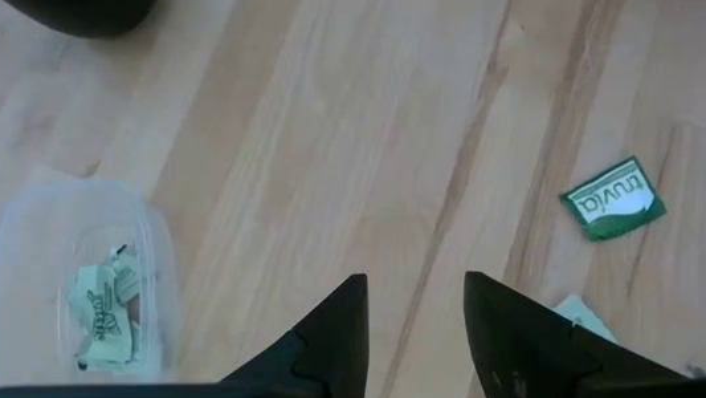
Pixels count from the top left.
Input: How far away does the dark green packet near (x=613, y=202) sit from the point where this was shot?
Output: 0.247 m
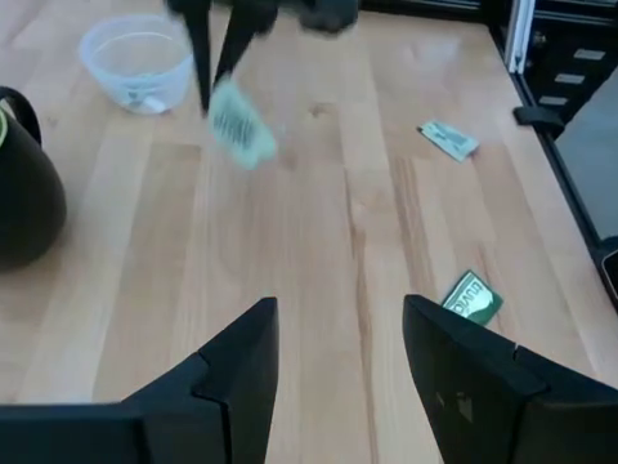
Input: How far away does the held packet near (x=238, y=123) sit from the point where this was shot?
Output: 0.283 m
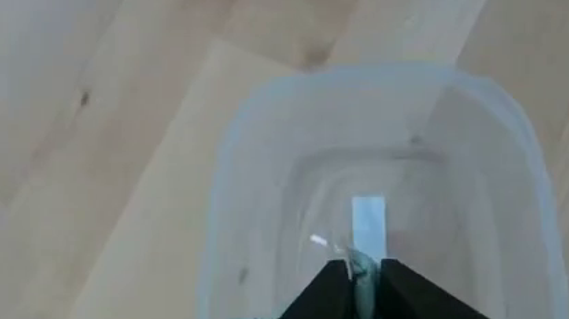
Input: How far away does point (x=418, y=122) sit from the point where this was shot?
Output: 0.167 m
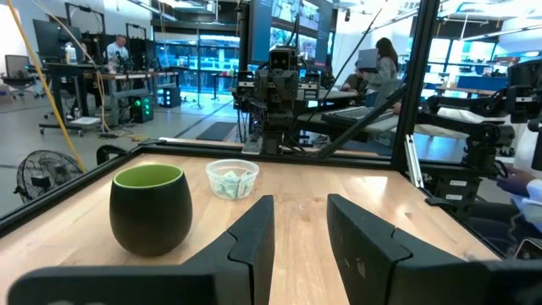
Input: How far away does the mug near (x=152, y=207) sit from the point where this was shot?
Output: 0.325 m
